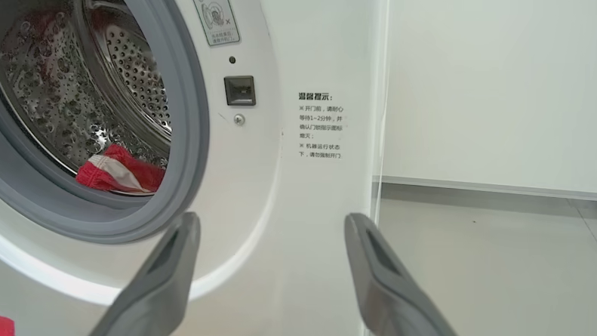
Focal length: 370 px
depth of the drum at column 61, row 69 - 61cm
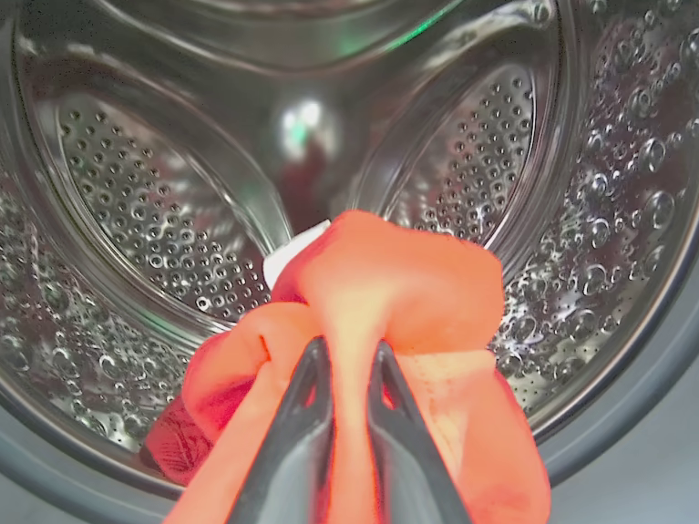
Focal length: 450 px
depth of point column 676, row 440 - 13cm
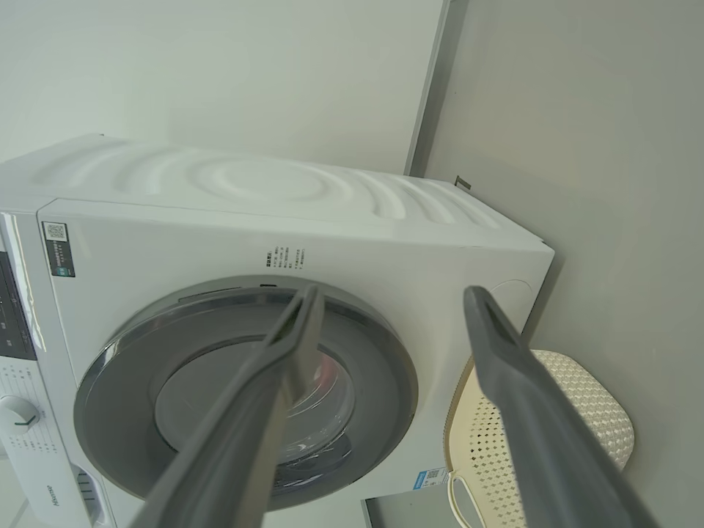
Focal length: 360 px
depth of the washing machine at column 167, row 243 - 43cm
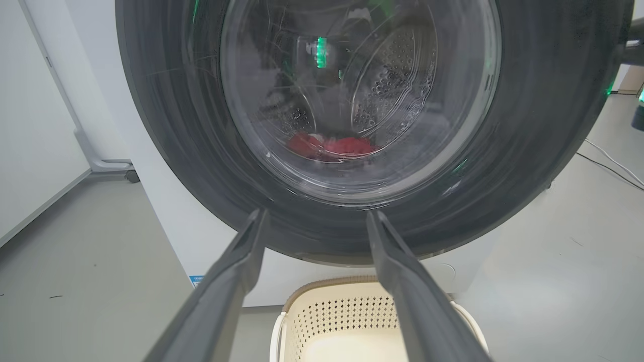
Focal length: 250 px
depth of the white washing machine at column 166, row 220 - 37cm
